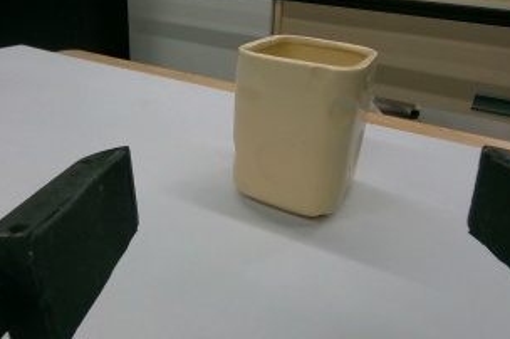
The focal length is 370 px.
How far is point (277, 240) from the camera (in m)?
0.234
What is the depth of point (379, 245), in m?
0.236
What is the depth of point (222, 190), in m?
0.281
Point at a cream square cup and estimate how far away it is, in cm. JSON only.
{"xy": [304, 74], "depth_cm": 20.9}
